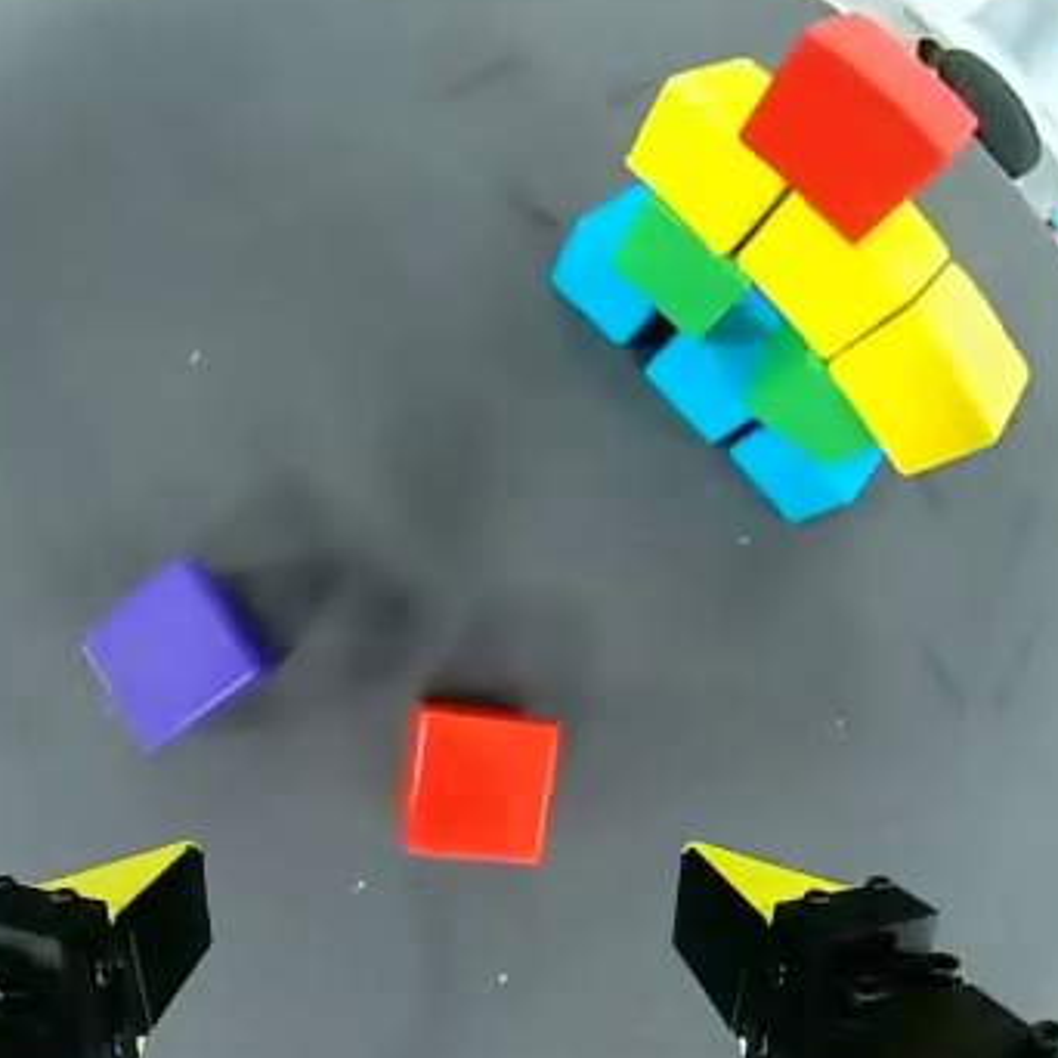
Input: In the camera image, which way does the gripper travel when it goes straight from the purple cube @ x=174, y=651 over to the loose red cube @ x=481, y=781: right or left?
Output: right
Input: If this photo were flipped horizontally, which side would the purple cube @ x=174, y=651 be on, left or right?
Output: right
